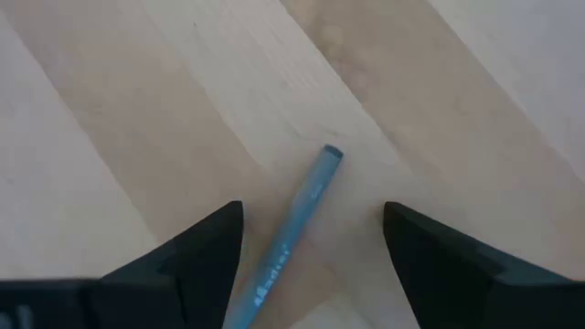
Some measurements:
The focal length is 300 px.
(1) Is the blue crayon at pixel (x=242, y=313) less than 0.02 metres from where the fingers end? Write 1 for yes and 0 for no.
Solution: 0
